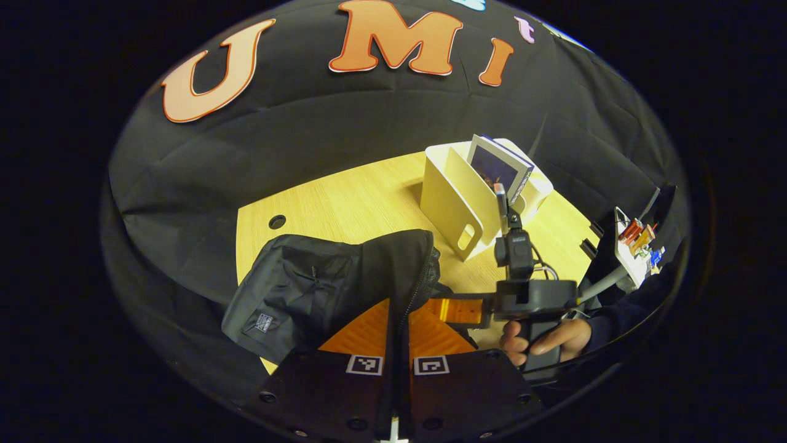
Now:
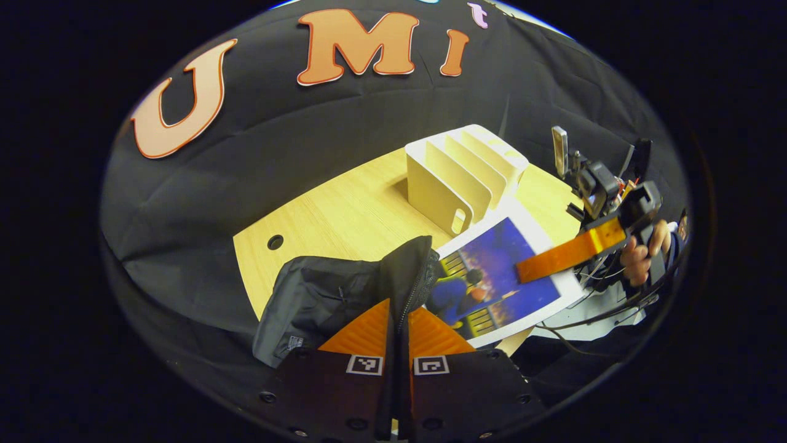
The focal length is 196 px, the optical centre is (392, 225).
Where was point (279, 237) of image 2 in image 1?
[282, 218]
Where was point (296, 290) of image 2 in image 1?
[274, 267]
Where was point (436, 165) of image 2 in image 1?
[455, 173]
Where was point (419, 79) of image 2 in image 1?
[455, 83]
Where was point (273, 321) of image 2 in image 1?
[247, 297]
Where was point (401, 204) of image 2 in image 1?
[411, 208]
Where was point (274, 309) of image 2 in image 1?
[250, 284]
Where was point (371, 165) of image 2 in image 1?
[391, 163]
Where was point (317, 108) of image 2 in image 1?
[345, 96]
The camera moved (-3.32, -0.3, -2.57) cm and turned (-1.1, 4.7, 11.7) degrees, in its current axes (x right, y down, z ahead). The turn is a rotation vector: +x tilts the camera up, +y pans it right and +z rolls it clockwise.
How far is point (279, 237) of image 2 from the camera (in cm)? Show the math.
In image 1: (282, 218)
Lens distortion: too large to triangulate
Depth ≈ 50.2 cm
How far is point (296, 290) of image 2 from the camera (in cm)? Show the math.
In image 1: (274, 267)
Lens distortion: too large to triangulate
Depth ≈ 32.5 cm
